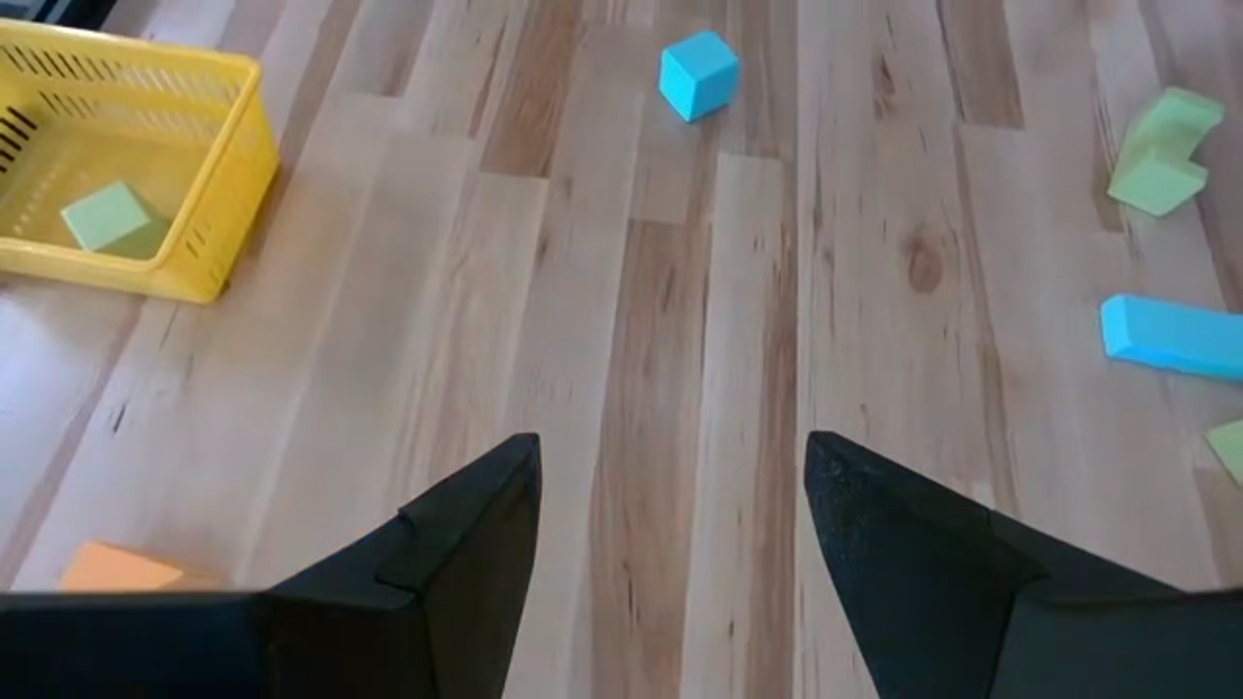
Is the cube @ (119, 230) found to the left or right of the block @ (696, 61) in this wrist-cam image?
Left
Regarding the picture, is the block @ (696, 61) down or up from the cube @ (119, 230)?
Up
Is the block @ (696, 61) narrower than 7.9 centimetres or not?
Yep
